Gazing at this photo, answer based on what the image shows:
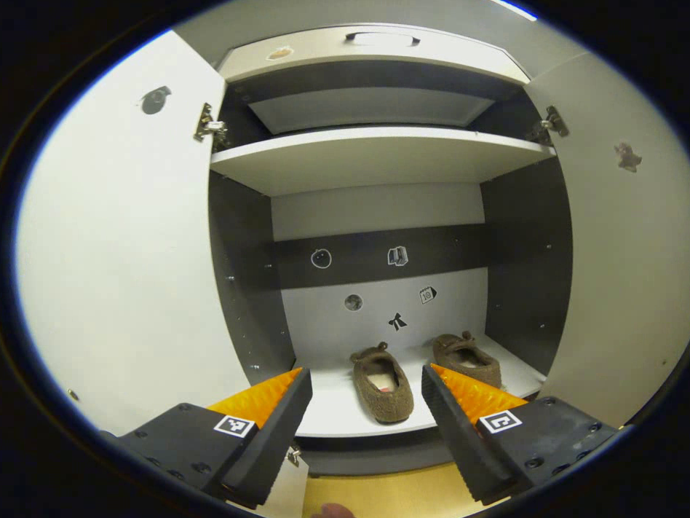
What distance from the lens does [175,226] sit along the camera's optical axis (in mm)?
168

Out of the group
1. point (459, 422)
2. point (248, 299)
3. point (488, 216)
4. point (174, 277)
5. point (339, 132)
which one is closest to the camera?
point (459, 422)

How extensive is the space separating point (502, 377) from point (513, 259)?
0.27 meters

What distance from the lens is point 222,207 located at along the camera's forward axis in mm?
284

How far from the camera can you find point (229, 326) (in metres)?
0.26

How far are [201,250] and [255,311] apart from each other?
0.18 m

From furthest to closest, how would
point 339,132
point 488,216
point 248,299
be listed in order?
point 488,216 > point 248,299 > point 339,132

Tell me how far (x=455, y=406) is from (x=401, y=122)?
2.019ft

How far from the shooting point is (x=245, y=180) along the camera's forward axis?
34.7 cm

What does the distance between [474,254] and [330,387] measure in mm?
461

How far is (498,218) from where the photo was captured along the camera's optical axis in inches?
16.81

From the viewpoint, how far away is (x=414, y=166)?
36.3 centimetres

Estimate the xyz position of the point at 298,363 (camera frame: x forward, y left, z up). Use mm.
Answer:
(489, 115, -278)

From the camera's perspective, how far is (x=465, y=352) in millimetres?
354

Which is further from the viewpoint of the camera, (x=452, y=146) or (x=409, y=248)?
(x=409, y=248)

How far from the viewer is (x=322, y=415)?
30.2 cm

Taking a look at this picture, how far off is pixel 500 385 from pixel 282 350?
0.41 metres

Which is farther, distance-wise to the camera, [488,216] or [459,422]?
[488,216]

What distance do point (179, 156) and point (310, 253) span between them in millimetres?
358

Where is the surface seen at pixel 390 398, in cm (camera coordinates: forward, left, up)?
(26.2, -5.8, -21.7)

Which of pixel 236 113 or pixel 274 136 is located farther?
pixel 274 136

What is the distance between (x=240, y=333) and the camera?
0.951 ft

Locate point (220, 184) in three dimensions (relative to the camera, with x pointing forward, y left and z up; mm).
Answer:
(276, 176, 117)
